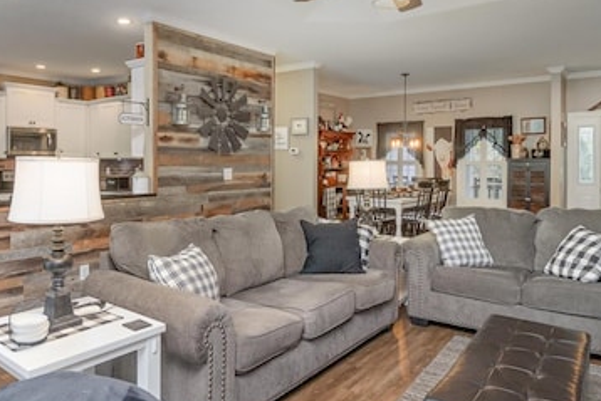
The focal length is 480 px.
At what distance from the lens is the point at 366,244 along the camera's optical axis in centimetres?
391

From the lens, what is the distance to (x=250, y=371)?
2.47m

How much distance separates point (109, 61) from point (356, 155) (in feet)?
17.5

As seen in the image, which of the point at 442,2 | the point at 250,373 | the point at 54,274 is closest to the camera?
the point at 54,274

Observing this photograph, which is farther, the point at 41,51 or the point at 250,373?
the point at 41,51

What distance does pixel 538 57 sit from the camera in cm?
644

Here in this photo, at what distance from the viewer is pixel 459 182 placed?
8787 millimetres

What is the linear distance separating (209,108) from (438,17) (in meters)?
2.31

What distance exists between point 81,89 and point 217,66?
3537 millimetres

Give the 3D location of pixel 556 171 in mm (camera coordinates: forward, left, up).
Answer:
(7656, -3712, 465)

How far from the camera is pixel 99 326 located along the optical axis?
204 cm

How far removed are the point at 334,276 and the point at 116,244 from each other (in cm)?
164

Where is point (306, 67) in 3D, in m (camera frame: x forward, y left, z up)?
(6.27, -0.05, 1.77)

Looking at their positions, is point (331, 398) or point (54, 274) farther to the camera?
point (331, 398)

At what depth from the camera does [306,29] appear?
4734mm

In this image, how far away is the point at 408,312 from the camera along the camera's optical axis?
4131 millimetres

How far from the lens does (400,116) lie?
931 cm

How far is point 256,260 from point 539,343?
1.65 meters

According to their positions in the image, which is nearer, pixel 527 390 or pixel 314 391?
pixel 527 390

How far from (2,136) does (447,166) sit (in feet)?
23.7

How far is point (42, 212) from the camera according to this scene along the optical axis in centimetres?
191

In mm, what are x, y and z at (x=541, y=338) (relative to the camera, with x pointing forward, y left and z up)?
(2710, -1202, -687)

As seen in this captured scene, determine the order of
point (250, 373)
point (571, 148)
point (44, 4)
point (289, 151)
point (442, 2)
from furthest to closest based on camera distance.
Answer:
point (571, 148)
point (289, 151)
point (442, 2)
point (44, 4)
point (250, 373)
